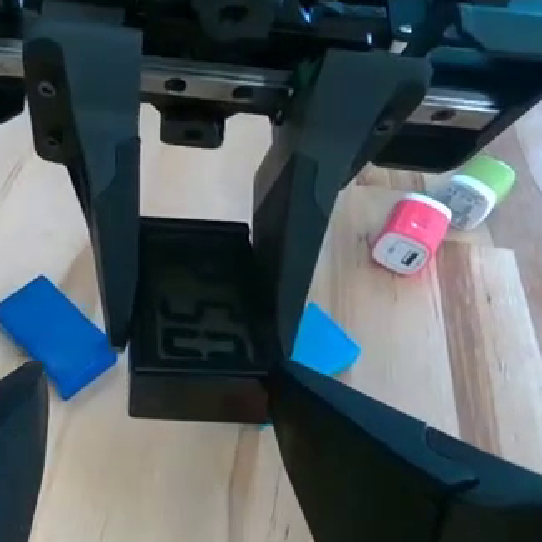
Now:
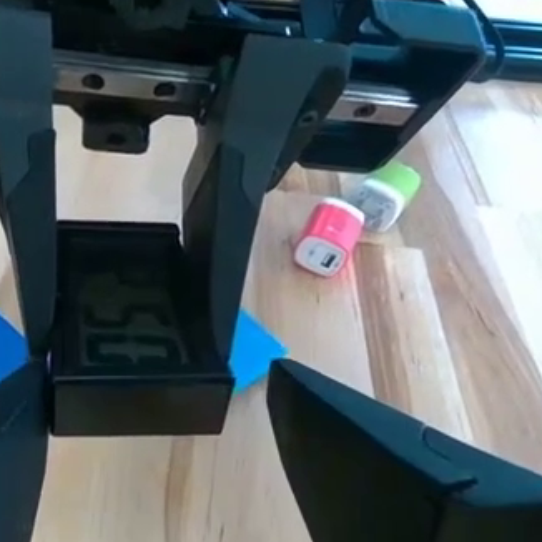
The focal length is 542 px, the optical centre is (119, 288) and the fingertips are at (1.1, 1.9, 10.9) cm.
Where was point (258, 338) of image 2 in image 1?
[332, 335]
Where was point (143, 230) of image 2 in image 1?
[217, 228]
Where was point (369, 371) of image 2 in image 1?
[451, 376]
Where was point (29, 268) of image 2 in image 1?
[112, 264]
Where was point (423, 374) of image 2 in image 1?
[510, 383]
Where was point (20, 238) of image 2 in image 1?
[106, 236]
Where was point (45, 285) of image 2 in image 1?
[127, 279]
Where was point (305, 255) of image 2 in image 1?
[384, 252]
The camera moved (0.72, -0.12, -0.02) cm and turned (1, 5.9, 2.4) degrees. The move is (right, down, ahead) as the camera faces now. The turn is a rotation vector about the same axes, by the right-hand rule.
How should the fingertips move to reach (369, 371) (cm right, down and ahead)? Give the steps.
Match in image 1: (451, 376)
Lens distortion: small, but there's too little parallax to triangulate reliably
Estimated depth ≈ 27.5 cm
Right of the camera = (x - centre x) * depth / focal length = (369 - 119) * 27.5 / 542 = 12.7 cm
Down from the camera = (y - centre y) * depth / focal length = (371 - 288) * 27.5 / 542 = 4.2 cm
From the fingertips = (right, down, depth) - fingertips = (12.7, 4.2, 27.5) - (1.1, 1.9, 10.9) = (11.6, 2.3, 16.6) cm
Between the fingers? no
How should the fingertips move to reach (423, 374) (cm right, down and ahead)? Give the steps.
Match in image 1: (510, 383)
Lens distortion: small, but there's too little parallax to triangulate reliably
Estimated depth ≈ 27.4 cm
Right of the camera = (x - centre x) * depth / focal length = (423 - 119) * 27.4 / 542 = 15.4 cm
Down from the camera = (y - centre y) * depth / focal length = (374 - 288) * 27.4 / 542 = 4.3 cm
From the fingertips = (right, down, depth) - fingertips = (15.4, 4.3, 27.4) - (1.1, 1.9, 10.9) = (14.3, 2.4, 16.5) cm
Between the fingers? no
